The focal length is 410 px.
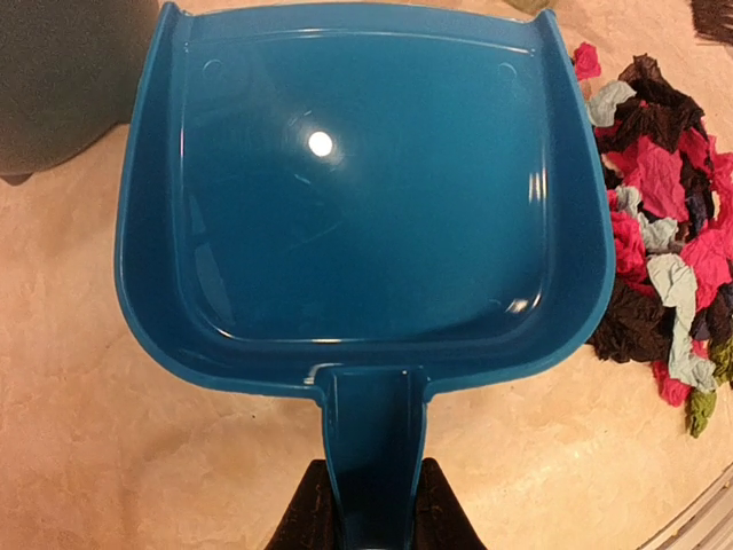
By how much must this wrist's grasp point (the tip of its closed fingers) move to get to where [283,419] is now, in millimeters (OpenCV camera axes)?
(-48, 29, 116)

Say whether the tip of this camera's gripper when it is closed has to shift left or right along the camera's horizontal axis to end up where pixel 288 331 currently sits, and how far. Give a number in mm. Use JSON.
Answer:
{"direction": "left", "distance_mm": 21}

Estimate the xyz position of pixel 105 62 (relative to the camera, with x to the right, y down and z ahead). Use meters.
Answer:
(-0.168, -0.137, 0.197)

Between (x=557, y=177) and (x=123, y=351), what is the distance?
9.53 inches

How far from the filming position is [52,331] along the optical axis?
0.694ft

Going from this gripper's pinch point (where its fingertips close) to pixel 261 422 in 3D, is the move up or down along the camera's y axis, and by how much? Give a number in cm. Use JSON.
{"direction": "down", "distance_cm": 3.0}

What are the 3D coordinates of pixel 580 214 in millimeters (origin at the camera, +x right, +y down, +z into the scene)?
(55, -16, 94)

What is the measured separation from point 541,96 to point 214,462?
230 mm

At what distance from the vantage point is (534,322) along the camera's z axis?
0.100 metres

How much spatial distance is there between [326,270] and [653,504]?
287mm

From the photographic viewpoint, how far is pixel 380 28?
10.5cm

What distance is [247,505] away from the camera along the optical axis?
0.636 feet

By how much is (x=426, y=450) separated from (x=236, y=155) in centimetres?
18.3

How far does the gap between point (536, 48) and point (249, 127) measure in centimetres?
9.2

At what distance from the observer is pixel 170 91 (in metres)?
0.099

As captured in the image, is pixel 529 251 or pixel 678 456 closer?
pixel 529 251

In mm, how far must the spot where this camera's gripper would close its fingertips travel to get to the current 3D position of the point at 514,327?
53

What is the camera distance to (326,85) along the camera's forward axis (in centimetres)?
10.3

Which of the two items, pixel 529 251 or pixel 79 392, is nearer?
pixel 529 251

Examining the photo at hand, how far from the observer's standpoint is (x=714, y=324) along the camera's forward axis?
228mm

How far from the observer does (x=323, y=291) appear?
100mm

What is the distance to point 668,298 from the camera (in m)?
0.197

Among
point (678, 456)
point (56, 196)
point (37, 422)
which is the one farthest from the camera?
point (56, 196)

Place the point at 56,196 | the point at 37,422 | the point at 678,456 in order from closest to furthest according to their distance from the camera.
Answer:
the point at 37,422, the point at 678,456, the point at 56,196

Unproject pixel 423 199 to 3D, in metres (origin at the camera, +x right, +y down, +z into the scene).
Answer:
(0.014, -0.020, 0.103)

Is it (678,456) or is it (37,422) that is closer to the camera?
(37,422)

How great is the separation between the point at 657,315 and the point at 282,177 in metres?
0.233
